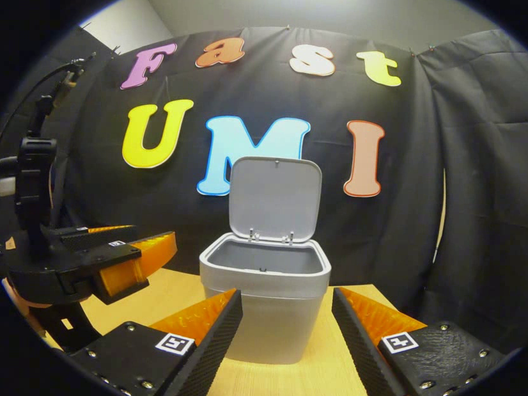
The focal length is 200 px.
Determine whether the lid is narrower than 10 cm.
no
